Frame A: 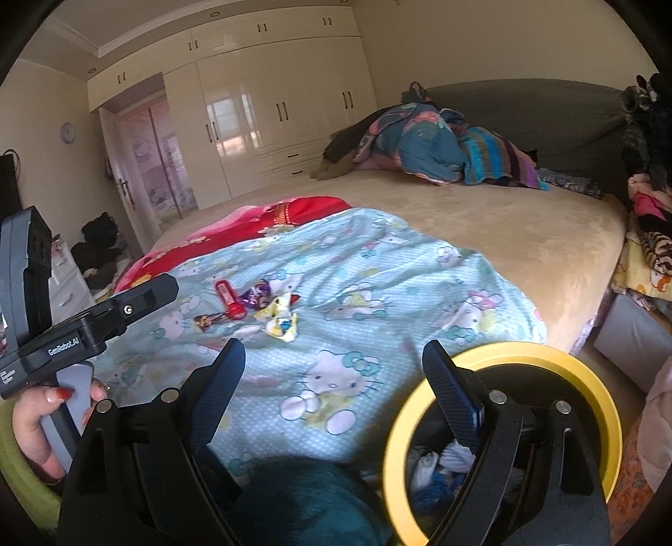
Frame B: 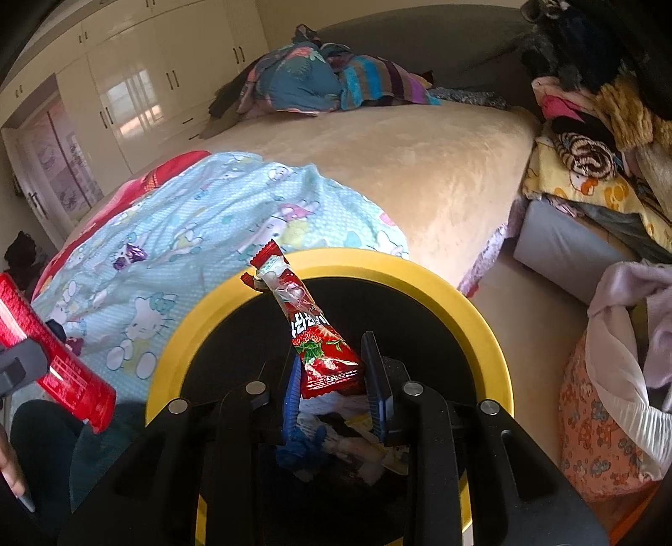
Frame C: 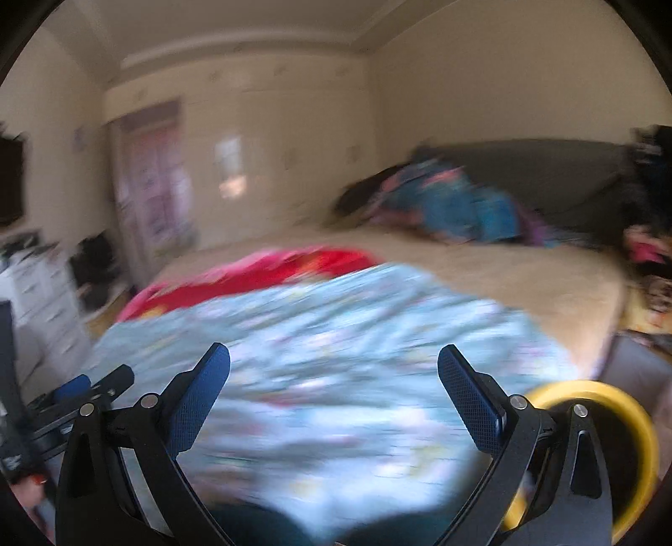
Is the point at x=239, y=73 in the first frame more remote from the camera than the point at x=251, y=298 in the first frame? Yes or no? yes
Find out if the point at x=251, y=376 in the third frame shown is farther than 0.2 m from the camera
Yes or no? yes
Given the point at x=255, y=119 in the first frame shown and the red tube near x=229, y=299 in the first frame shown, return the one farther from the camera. the point at x=255, y=119 in the first frame shown
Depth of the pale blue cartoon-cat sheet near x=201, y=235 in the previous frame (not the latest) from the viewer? 0.36 m
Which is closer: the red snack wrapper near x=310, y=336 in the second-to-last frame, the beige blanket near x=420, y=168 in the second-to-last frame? the red snack wrapper
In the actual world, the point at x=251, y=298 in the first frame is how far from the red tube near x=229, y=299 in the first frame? 0.04 m
